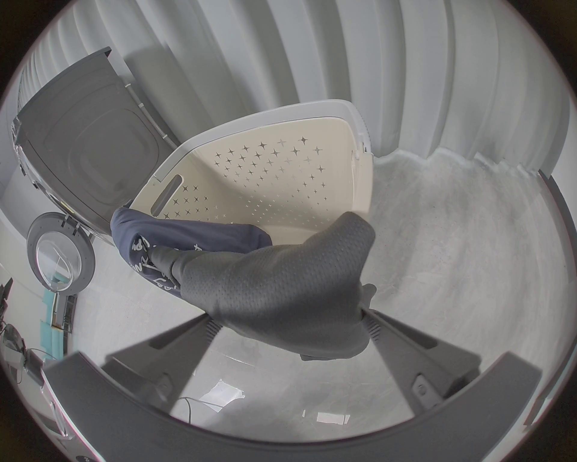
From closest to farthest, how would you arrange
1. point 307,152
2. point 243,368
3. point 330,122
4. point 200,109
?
point 330,122, point 307,152, point 243,368, point 200,109

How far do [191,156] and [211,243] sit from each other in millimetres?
216

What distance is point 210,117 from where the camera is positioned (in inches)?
18.53

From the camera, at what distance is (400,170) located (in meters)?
0.519

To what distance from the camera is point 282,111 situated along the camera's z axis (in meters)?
0.211

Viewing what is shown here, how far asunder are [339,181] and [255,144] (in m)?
0.172

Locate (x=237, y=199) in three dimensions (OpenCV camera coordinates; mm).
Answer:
(-150, -89, 441)

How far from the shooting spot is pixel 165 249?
0.516 ft

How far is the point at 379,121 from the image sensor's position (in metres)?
0.435

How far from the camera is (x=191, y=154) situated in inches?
12.03

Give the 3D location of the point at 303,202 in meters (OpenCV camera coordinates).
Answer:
(0.035, -0.067, 0.380)

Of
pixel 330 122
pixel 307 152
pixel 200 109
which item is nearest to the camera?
pixel 330 122

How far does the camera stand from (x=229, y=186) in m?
0.400

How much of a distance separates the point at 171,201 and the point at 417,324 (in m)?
0.636

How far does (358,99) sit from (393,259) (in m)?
0.541

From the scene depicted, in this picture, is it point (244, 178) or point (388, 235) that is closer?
point (244, 178)

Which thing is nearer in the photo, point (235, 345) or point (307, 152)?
point (307, 152)

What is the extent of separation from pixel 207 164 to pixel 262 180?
145 mm

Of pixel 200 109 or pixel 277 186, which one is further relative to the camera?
pixel 200 109

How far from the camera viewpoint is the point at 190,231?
0.803ft

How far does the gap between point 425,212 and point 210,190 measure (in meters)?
0.652

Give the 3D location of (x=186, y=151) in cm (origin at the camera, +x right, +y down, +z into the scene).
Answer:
(-23.7, -18.1, 29.7)

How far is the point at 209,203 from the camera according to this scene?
1.262ft
